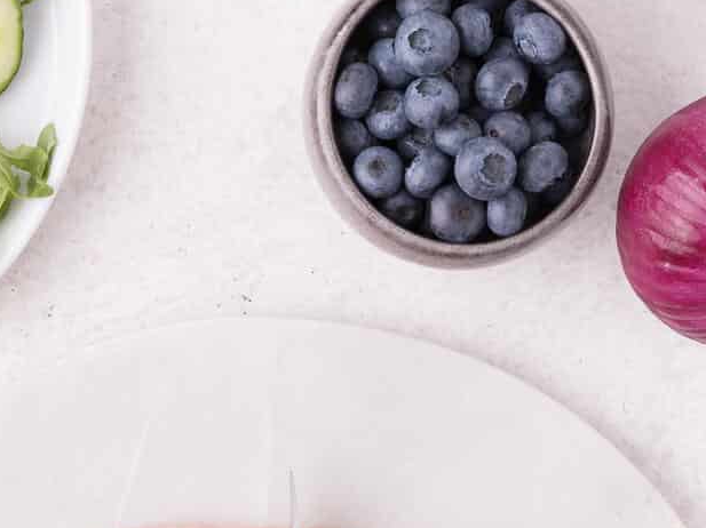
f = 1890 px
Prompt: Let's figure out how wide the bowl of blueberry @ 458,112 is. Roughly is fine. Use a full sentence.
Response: The bowl of blueberry @ 458,112 is approximately 9 cm in width.

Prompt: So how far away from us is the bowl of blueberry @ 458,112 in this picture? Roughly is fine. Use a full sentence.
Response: The bowl of blueberry @ 458,112 lies at roughly 55 cm from the camera.

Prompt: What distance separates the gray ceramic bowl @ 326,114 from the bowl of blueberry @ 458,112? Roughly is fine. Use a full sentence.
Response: Going straight from the gray ceramic bowl @ 326,114 to the bowl of blueberry @ 458,112 covers 4 cm.

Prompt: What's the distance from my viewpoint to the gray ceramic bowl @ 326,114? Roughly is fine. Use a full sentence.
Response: Along the camera's viewing axis, the gray ceramic bowl @ 326,114 is 57 cm out.

